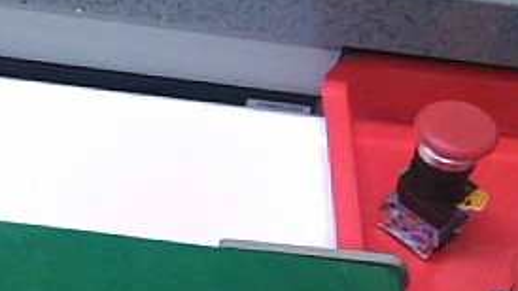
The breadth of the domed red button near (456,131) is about four centimetres.
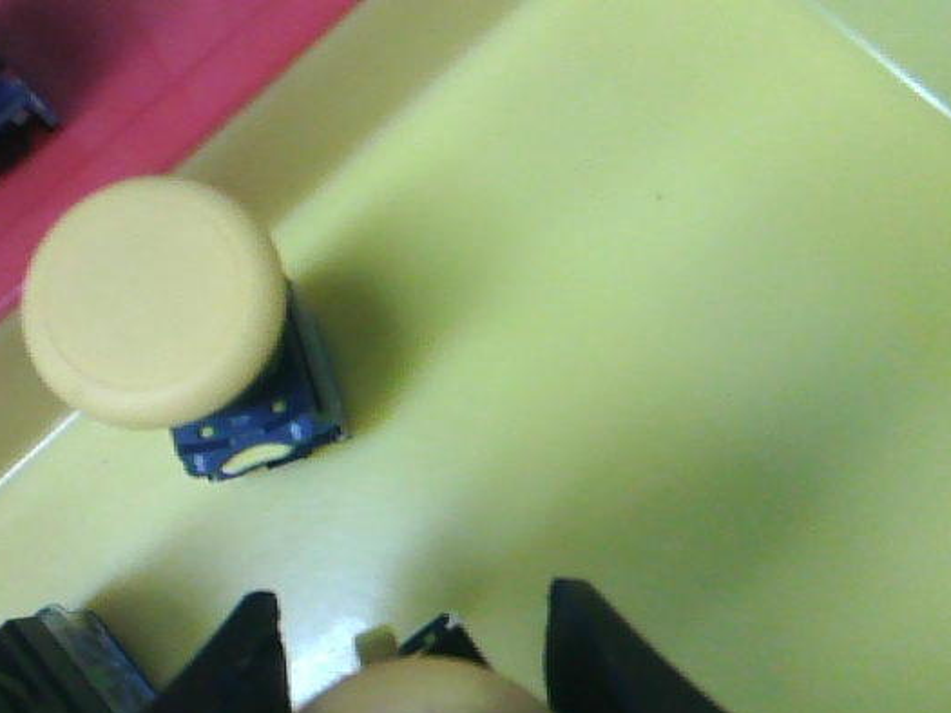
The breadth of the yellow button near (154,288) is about four centimetres.
